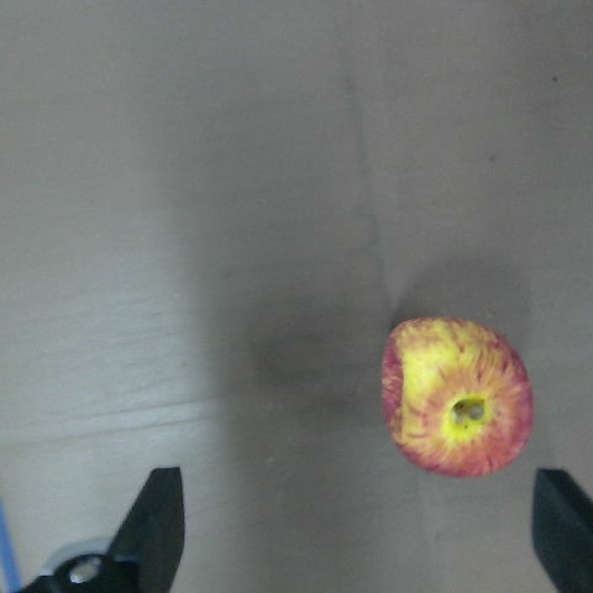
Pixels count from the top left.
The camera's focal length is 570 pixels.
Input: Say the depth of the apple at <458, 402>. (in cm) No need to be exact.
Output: 24 cm.
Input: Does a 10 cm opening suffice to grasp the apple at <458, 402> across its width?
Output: Yes.
